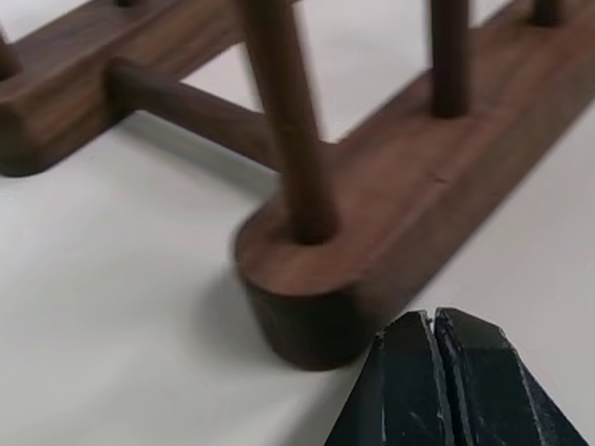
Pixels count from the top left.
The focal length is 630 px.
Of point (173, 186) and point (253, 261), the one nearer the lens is point (253, 261).
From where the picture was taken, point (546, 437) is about 6 centimeters away.
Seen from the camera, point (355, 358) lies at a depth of 10 centimeters.
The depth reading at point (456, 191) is 10 centimeters.
